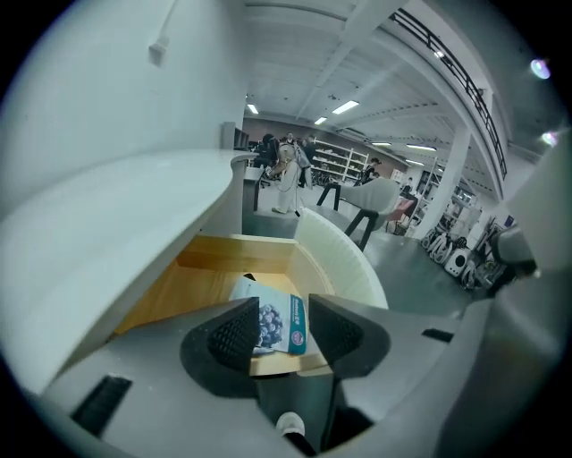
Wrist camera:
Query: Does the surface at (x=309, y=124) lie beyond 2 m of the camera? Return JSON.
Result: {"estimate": true}
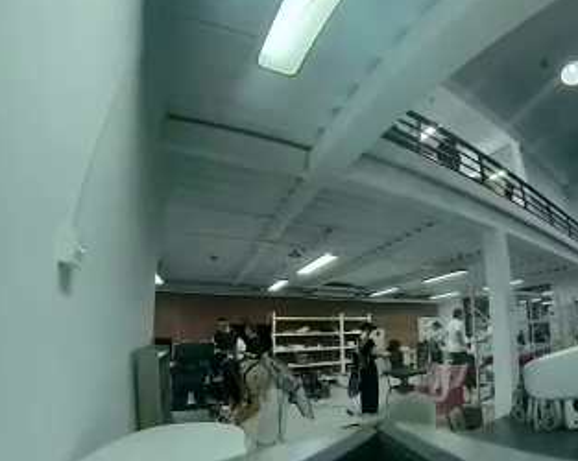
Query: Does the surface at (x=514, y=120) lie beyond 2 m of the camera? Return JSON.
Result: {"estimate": true}
